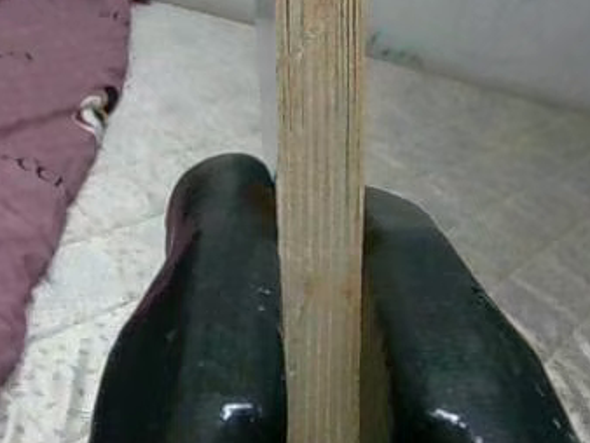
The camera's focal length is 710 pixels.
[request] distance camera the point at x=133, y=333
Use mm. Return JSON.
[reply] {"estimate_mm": 64}
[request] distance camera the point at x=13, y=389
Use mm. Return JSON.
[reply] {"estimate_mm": 543}
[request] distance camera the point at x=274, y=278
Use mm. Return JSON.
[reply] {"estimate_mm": 67}
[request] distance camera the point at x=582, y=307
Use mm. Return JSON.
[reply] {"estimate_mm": 894}
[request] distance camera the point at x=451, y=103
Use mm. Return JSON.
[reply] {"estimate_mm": 1337}
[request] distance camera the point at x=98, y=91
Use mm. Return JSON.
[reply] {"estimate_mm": 891}
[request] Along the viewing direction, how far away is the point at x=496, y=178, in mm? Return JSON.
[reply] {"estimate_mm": 1125}
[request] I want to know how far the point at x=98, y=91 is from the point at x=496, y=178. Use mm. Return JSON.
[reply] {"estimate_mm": 620}
